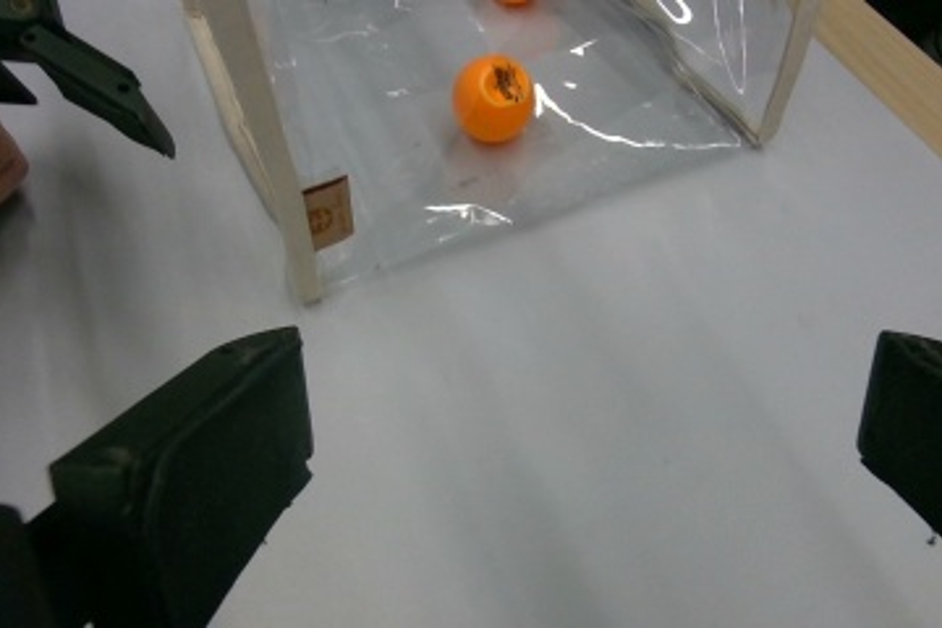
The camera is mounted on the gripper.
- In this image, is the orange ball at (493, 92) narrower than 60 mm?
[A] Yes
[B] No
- [A]
